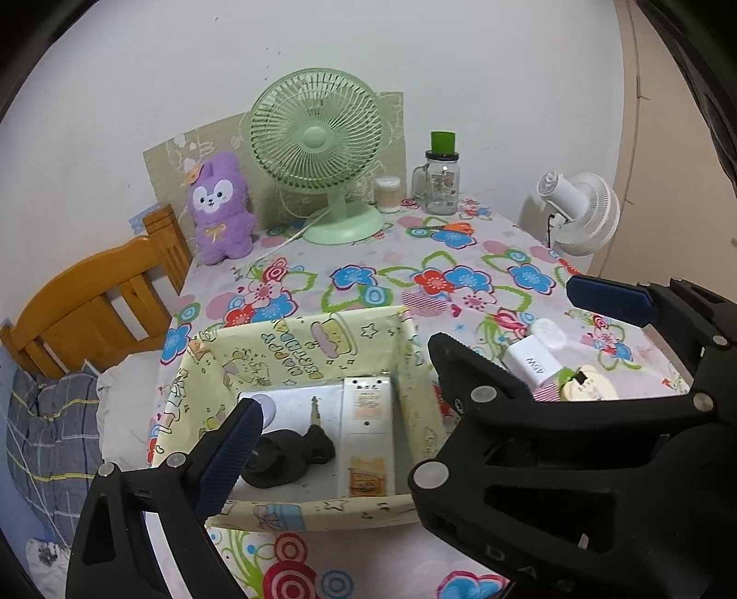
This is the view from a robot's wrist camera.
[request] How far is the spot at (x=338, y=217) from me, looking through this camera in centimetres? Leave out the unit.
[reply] 54
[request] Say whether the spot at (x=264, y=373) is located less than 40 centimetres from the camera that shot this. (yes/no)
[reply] Yes
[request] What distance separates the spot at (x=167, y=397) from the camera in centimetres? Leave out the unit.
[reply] 29
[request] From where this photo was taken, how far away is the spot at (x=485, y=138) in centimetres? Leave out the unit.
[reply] 61
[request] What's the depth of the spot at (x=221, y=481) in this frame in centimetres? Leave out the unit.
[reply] 7
